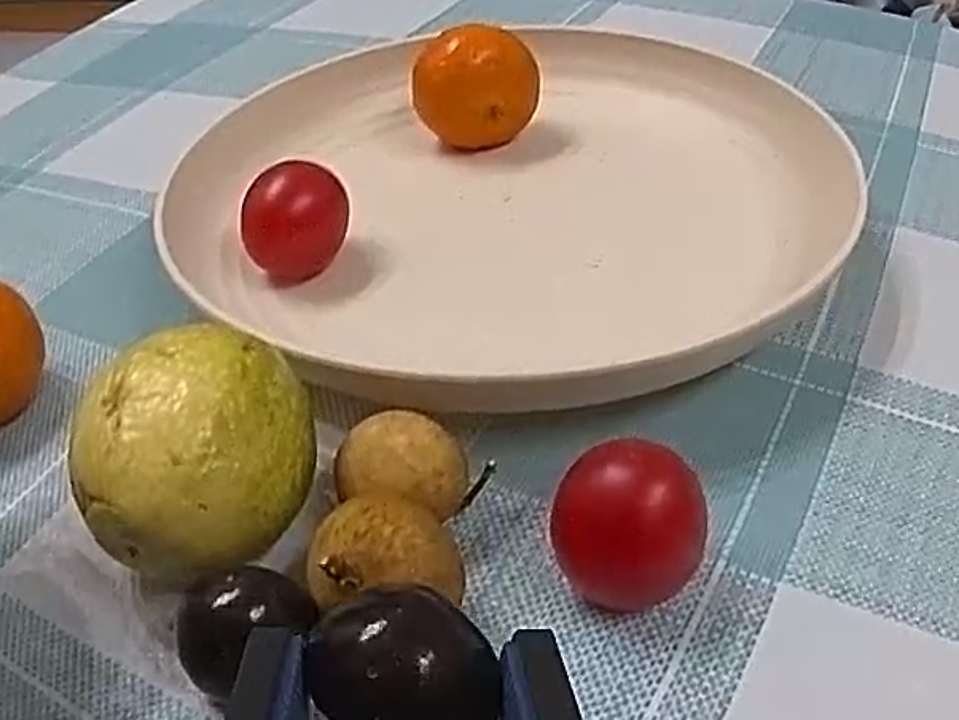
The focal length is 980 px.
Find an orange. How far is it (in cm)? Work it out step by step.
Position in the image: (472, 75)
Opposite edges: (411, 87), (539, 87)
Apparent size = 539 - 411 = 128 px
Physical size: about 4.1 cm
Distance = focal length * physical size / apparent size = 980 * 4.1 / 128 = 31.4 cm
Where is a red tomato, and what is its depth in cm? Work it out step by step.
Position in the image: (631, 507)
Opposite edges: (629, 438), (629, 610)
Apparent size = 610 - 438 = 172 px
Physical size: about 3.0 cm
Distance = focal length * physical size / apparent size = 980 * 3.0 / 172 = 17.1 cm
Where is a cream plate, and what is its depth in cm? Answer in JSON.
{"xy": [674, 204], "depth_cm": 27.8}
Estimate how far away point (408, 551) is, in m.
0.166
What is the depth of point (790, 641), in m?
0.170
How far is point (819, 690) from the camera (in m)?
0.161
